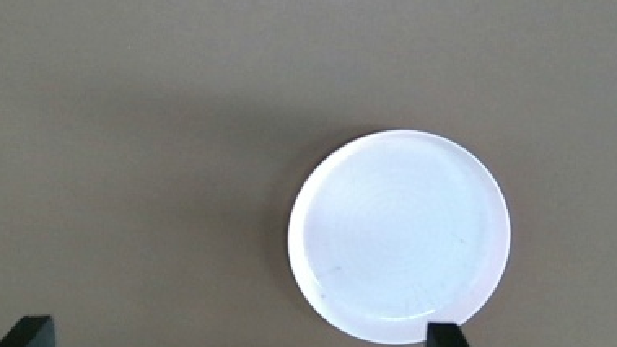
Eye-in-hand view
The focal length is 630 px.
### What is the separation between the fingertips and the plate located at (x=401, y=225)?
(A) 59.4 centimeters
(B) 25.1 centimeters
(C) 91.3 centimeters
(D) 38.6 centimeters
D

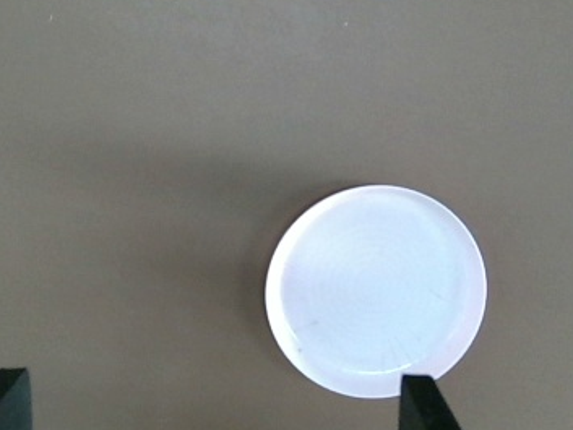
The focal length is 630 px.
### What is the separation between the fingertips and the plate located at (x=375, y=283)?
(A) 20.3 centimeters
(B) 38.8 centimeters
B

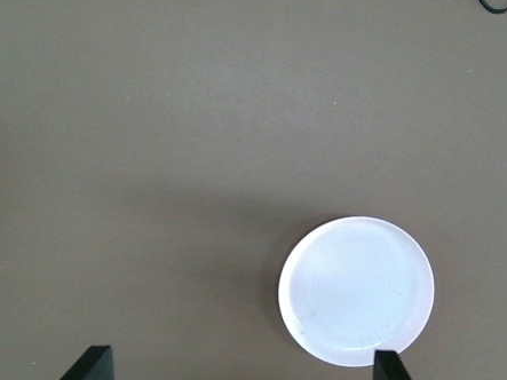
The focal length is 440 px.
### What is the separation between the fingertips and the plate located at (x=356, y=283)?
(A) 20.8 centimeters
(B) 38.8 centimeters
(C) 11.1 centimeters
B

